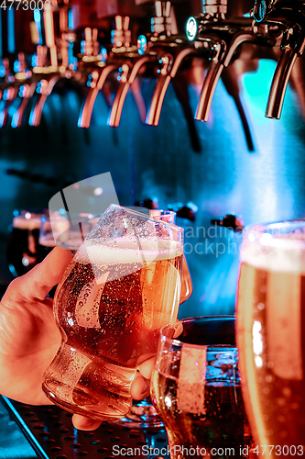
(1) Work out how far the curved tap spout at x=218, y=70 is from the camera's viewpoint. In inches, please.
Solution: 29.9
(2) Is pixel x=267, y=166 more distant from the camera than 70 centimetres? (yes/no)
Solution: Yes
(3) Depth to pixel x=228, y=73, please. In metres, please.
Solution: 0.886
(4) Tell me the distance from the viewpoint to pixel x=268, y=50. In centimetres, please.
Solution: 81.9
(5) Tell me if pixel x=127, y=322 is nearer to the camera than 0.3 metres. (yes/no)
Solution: No
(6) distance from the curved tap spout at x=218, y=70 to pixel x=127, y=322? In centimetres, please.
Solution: 28.5
